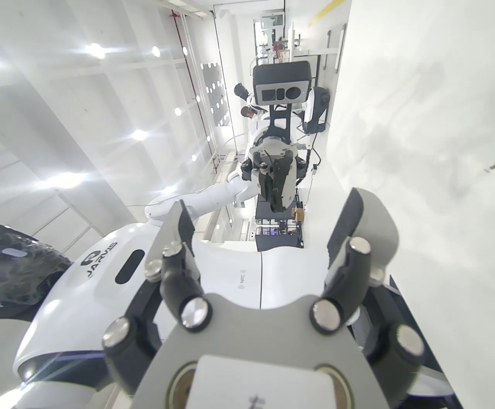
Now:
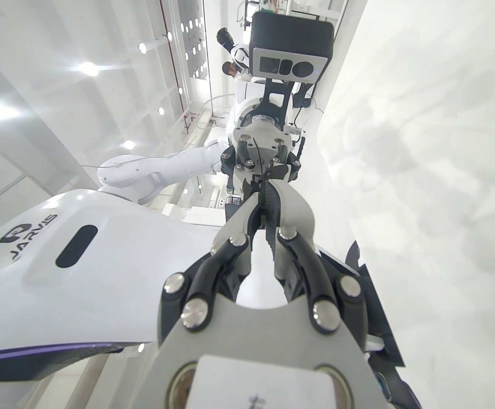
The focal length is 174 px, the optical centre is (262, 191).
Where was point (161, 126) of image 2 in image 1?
[194, 170]
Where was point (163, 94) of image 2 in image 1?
[195, 144]
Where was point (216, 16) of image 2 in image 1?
[233, 75]
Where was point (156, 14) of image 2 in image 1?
[187, 86]
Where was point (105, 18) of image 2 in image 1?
[150, 96]
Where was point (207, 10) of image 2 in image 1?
[226, 73]
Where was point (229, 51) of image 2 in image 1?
[245, 99]
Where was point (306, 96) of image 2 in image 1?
[319, 121]
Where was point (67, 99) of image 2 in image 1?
[123, 161]
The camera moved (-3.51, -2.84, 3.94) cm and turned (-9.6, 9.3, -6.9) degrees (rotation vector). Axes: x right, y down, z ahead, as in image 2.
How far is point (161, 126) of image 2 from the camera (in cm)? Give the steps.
Same point in image 1: (194, 170)
Lens distortion: small
With the camera's turn undone = (194, 170) rotated by (9.6, -9.3, 6.9) degrees = (161, 125)
Shift in y = 125 - 126 = -1 px, too small to triangulate
Estimated depth: about 541.7 cm
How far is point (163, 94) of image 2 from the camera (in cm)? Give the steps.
Same point in image 1: (195, 144)
Lens distortion: small
With the camera's turn undone = (195, 144) rotated by (9.6, -9.3, 6.9) degrees = (163, 94)
Shift in x = 163 - 163 = 0 px, too small to triangulate
Estimated depth: about 529.3 cm
